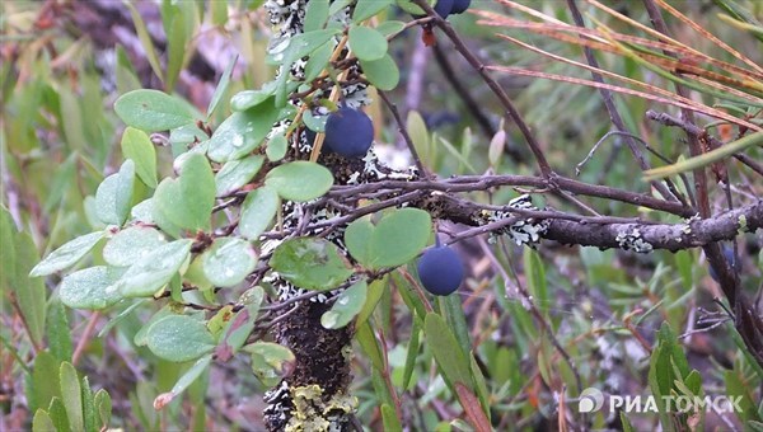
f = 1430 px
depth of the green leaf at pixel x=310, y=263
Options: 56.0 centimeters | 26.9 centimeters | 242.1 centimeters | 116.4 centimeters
26.9 centimeters
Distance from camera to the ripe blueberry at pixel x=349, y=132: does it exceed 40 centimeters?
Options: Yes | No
No
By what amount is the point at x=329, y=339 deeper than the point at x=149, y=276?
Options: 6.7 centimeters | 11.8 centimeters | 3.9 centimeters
6.7 centimeters
